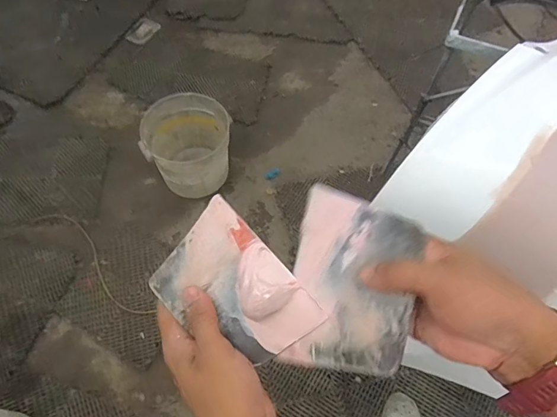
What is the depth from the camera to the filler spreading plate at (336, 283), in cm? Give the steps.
Edge pixels: (364, 200), (336, 369)
Actual size across the view ≈ 13.6 cm
Size in pixels = √((364 - 336)² + (369 - 200)²) = 171 px
Focal length ≈ 420 px
Depth = focal length · actual size / size in pixels = 420 · 13.6 / 171 = 33.4 cm
